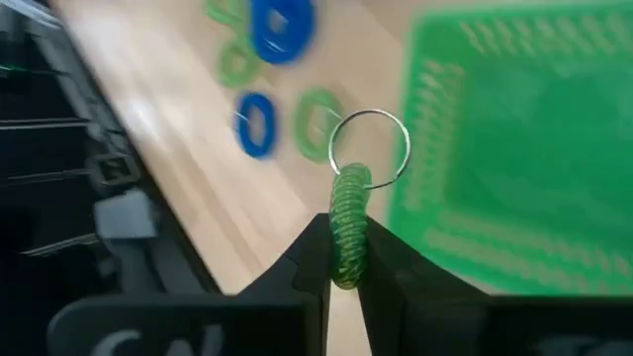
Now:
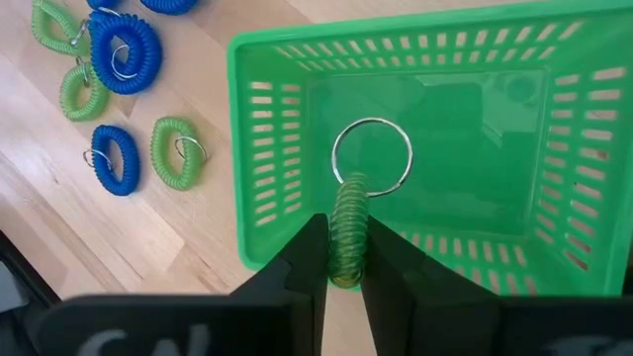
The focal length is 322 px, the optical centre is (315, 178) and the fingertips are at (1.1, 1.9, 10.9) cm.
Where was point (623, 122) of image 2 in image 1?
out of view
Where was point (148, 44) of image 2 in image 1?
[304, 18]
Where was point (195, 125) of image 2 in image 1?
[337, 101]
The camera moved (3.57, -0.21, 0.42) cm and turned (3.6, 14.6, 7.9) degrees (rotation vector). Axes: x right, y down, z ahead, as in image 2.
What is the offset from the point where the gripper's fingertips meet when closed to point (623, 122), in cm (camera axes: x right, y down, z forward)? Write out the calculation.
In image 1: out of view, so can't triangulate
Estimated depth ≈ 10.2 cm
Right of the camera = (x − centre x) × depth / focal length = (623 − 315) × 10.2 / 322 = 9.8 cm
Down from the camera = (y − centre y) × depth / focal length = (122 − 178) × 10.2 / 322 = -1.8 cm
From the fingertips = (right, down, depth) − fingertips = (9.8, -1.8, 10.2) − (1.1, 1.9, 10.9) = (8.7, -3.7, -0.7) cm
Between the fingers? no
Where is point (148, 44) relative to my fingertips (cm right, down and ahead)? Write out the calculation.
In image 1: (304, 18)
Lens distortion: small
Without the rotation = (304, 18) rotated by (-3.6, -14.6, -7.9) degrees = (200, 44)
Shift in x = 200 − 148 = 52 px
Pixels from centre = 200 − 315 = -115 px
Depth = (focal length × move right − pixels from centre × move ahead) / shift = (322 × 3.57 − (-115) × 0.42) / 52 = (1149.54 − (-48.3)) / 52 = 1197.84 / 52 = 23.0 cm
Right of the camera ≈ -12.0 cm
Down from the camera ≈ -9.8 cm
From the fingertips = (right, down, depth) − fingertips = (-12.0, -9.8, 23.0) − (1.1, 1.9, 10.9) = (-13.1, -11.7, 12.1) cm
Between the fingers? no
